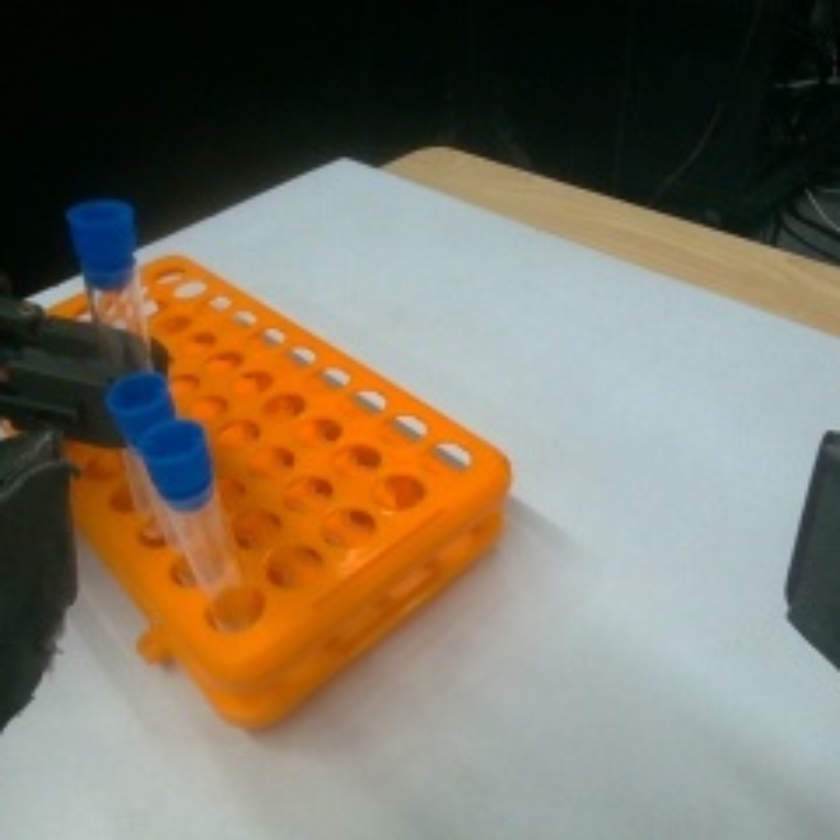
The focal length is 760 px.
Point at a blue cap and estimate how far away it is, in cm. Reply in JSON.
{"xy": [103, 218], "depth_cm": 19.4}
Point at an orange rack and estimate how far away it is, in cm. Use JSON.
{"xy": [362, 481], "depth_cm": 26.4}
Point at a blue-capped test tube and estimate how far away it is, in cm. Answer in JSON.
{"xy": [176, 446], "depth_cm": 18.7}
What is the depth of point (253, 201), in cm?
56.9
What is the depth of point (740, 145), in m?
1.42
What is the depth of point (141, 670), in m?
0.27
